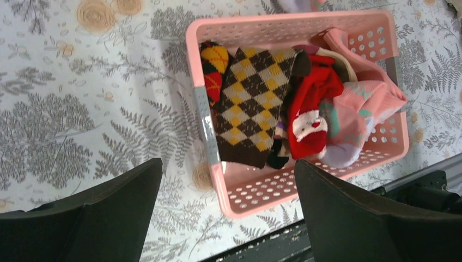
Q1. Does the pink sock at (368, 70) have to move left or right to be centred horizontally in the picture?
A1. left

Q2. I need the basket at (252, 188) at the pink sock at (368, 70). Do I move it left or right in the picture?
A2. right

Q3. If the pink sock at (368, 70) is your reference, is the basket at (252, 188) up or down in this image?
A3. down

Q4. Moving left or right — which one takes the gripper toward the red sock at (321, 85)?
A4. right

